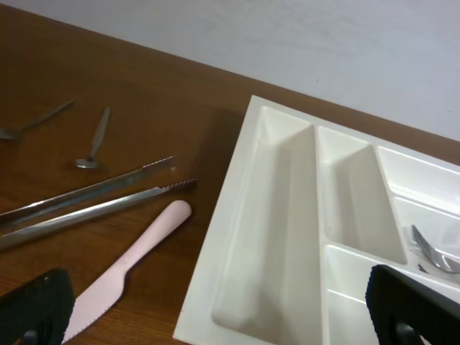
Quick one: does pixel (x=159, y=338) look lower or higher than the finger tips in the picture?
Lower
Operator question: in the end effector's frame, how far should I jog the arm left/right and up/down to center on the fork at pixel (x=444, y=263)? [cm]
24.6 cm to the right, then 16.8 cm down
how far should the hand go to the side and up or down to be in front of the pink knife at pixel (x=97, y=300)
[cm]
8.9 cm to the left, then 10.7 cm down
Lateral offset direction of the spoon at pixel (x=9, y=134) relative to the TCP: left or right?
Left
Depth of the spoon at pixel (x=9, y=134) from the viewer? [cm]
Approximately 32.5 cm
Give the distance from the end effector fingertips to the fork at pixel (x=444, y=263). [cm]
Approximately 35.5 cm
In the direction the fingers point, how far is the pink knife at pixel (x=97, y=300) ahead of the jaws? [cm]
Approximately 8.8 cm
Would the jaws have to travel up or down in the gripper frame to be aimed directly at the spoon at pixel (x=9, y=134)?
Down
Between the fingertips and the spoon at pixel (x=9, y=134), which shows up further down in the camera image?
The fingertips
